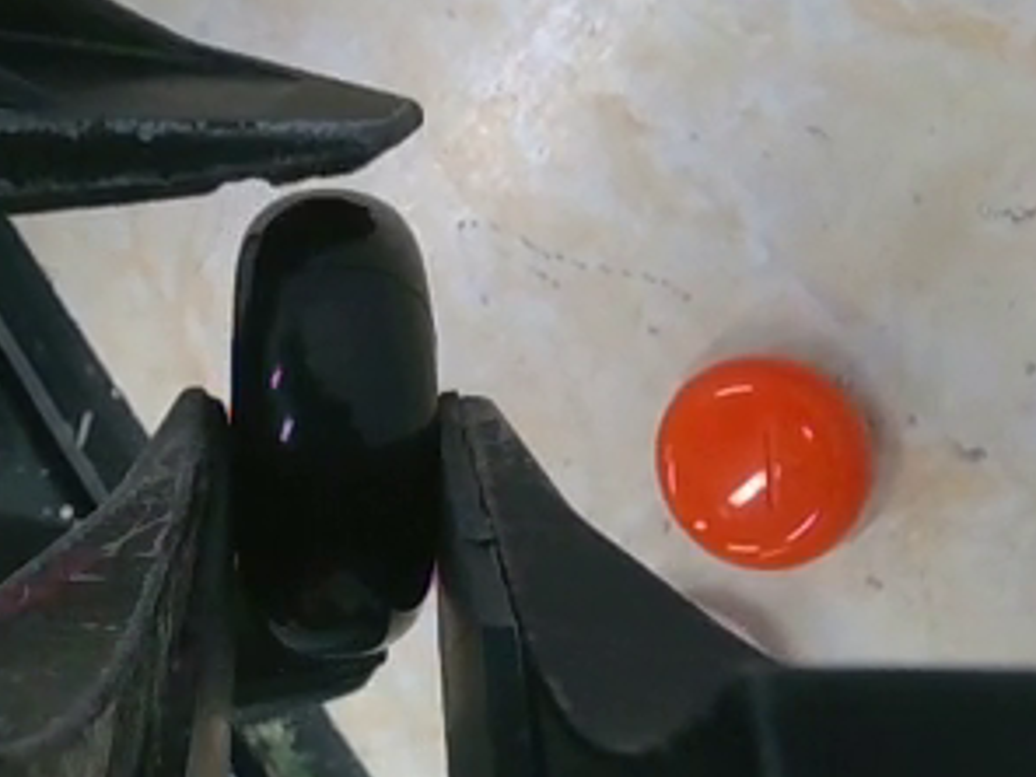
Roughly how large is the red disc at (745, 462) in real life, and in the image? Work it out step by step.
Physical size ≈ 4.7 cm
Edges: (659, 462), (869, 462)
Size in the image = 869 - 659 = 210 px
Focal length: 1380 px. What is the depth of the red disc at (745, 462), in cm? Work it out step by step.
Depth = focal length * physical size / size in the image = 1380 * 4.7 / 210 = 30.9 cm
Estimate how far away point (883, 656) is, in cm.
31.3
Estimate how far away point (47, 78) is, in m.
0.132
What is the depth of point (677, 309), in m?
0.341
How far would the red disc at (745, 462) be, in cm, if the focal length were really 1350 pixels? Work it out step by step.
Depth = focal length * physical size / size in the image = 1350 * 4.7 / 210 = 30.2 cm
